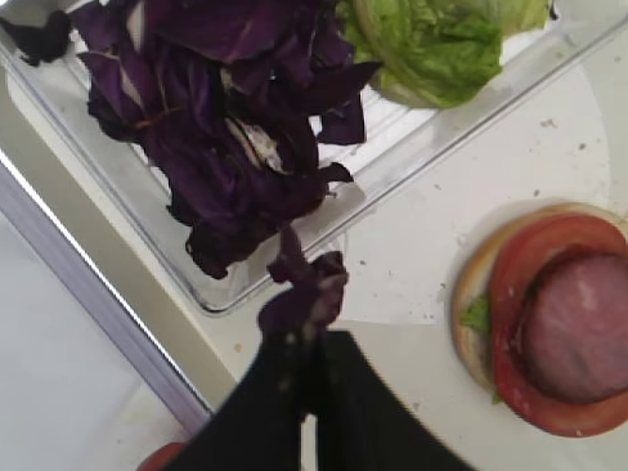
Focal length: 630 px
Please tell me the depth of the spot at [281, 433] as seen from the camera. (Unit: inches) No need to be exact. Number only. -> 3
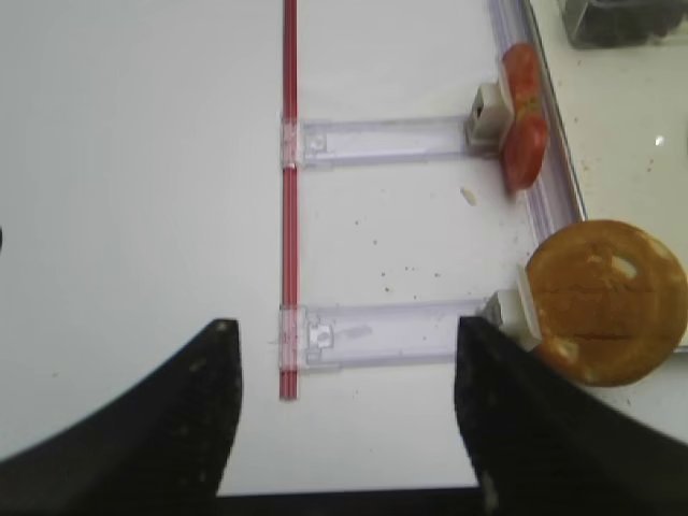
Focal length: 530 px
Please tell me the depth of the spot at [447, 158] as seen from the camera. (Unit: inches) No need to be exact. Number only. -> 15
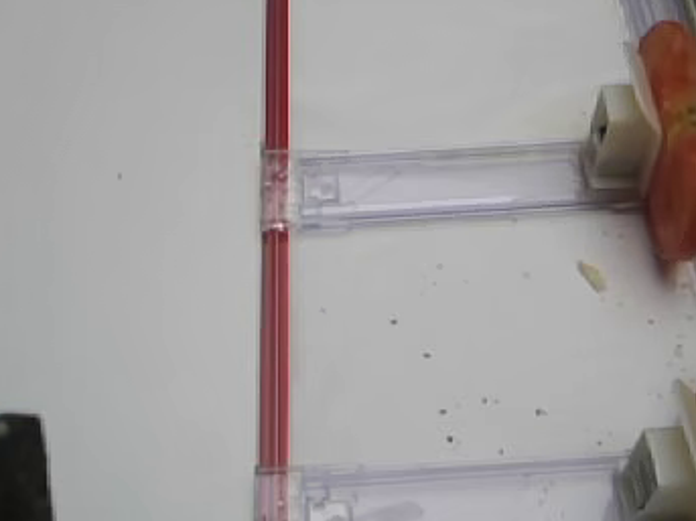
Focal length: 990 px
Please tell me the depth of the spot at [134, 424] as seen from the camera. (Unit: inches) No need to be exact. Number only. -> 14
